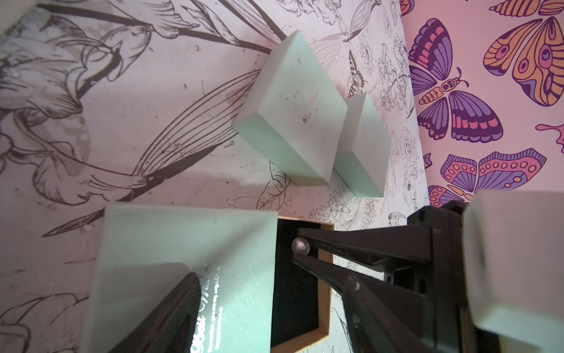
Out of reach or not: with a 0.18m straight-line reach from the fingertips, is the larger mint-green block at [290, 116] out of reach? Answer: no
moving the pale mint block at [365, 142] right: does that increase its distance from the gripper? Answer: yes
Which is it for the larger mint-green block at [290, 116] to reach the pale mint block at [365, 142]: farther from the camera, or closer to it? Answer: farther
